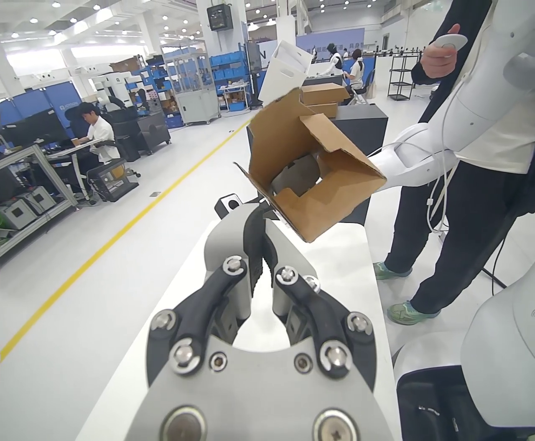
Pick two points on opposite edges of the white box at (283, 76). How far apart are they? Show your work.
Physical size ≈ 19.5 cm
Opposite edges: (266, 71), (302, 82)
Size in the image = √((302 - 266)² + (82 - 71)²) = 38 px
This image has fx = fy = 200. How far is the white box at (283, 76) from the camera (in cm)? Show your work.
Distance from the camera = focal length × physical size / size in the image = 200 × 19.5 / 38 = 102.6 cm
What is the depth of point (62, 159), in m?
2.363
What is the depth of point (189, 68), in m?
5.089
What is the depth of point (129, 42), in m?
5.564
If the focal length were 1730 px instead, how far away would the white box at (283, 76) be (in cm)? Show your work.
Distance from the camera = focal length × physical size / size in the image = 1730 × 19.5 / 38 = 887.8 cm
